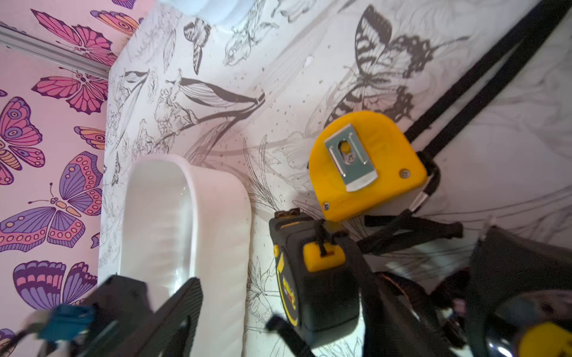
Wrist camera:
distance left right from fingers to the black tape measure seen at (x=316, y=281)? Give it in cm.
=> right by 1.7 cm
